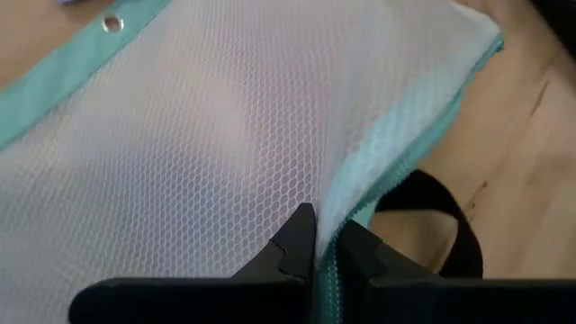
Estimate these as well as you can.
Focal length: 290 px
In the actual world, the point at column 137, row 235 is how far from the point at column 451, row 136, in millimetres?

Approx. 284 millimetres.

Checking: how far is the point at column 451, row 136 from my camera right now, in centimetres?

Approx. 28.5 centimetres.

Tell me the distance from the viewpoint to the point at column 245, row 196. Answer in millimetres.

Approx. 185 millimetres.

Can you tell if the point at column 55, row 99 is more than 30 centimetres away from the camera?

No.

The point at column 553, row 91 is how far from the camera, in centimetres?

Approx. 34.4 centimetres.

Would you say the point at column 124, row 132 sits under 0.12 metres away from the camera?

No.

